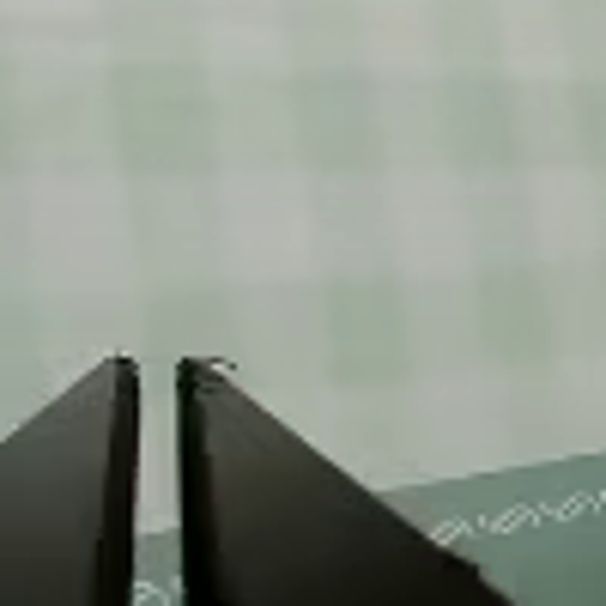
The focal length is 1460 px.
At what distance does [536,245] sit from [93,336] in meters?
0.211

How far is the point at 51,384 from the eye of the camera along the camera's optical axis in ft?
1.479

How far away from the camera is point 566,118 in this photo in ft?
2.036

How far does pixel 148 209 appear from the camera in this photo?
484 millimetres

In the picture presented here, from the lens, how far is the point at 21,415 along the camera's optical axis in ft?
1.454

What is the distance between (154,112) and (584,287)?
0.211 meters

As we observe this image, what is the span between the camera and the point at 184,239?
491 mm

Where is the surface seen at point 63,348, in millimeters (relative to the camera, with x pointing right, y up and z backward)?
(-75, -14, -456)

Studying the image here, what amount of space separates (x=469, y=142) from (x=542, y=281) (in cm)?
6.4

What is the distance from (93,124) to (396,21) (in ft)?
0.492

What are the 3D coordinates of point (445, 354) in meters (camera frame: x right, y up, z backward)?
(0.053, -0.019, -0.556)

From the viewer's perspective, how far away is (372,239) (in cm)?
54.3

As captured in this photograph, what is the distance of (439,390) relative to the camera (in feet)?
1.806

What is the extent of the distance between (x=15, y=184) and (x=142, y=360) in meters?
0.071

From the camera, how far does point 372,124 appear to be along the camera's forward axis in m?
0.553

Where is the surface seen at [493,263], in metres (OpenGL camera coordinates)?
(0.074, 0.016, -0.580)

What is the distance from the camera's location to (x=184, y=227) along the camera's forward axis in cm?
49.2

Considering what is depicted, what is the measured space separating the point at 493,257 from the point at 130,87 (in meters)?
0.171
